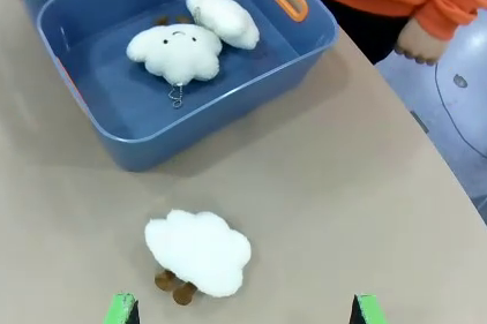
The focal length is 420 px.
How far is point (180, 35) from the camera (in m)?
0.427
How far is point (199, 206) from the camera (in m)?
0.437
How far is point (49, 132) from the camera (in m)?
0.432
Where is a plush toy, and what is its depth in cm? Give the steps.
Position in the image: (196, 251)
Edges: (158, 261), (249, 243)
Size in pixels = √((249 - 158)² + (261 - 243)²) = 93 px
Real size ≈ 8.7 cm
Depth = focal length × real size / size in pixels = 420 × 8.7 / 93 = 39.3 cm
